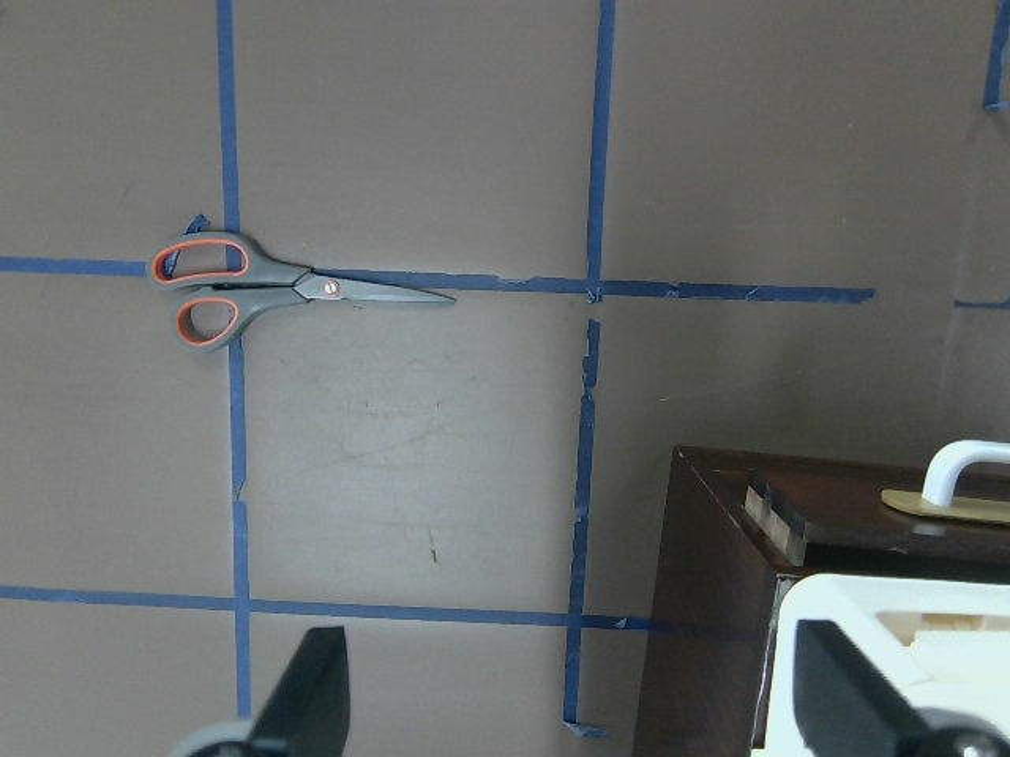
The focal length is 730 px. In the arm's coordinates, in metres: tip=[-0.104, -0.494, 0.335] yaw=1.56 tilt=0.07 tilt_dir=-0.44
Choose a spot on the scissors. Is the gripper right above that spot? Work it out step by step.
Scissors: at (292, 287)
Where the gripper would land: (541, 382)
Error right in the image ≈ -0.166 m
Error up in the image ≈ 0.065 m
Image right, in the arm's axes = (cos(yaw), sin(yaw)) = (cos(1.56), sin(1.56)) = (0.011, 1.000)
Image up, in the arm's axes = (-sin(yaw), cos(yaw)) = (-1.000, 0.011)
Move = error right × image right + error up × image up = -0.166 × (0.011, 1.000) + 0.065 × (-1.000, 0.011) = (-0.067, -0.165) m
Goal = tip + move = (-0.104, -0.494) + (-0.067, -0.165) = (-0.171, -0.659) m
Length of the move = √((-0.067)² + (-0.165)²) = 0.178 m
Lined up (within 0.02 m)? 0.178 ≥ 0.02, so no
